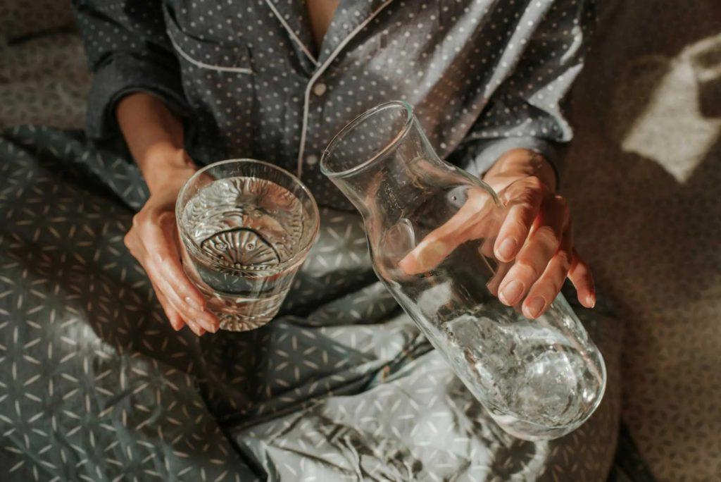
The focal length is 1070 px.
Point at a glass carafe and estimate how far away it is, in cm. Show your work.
Pixel: (462, 277)
Endpoints: (353, 122), (572, 428)
Apparent size = sqrt((572 - 353)**2 + (428 - 122)**2) = 376 px
Real size ~ 22.0 cm
Depth = focal length * real size / apparent size = 1070 * 22.0 / 376 = 62.6 cm
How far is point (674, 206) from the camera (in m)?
0.877
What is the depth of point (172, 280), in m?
0.649
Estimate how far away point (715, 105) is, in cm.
88.6
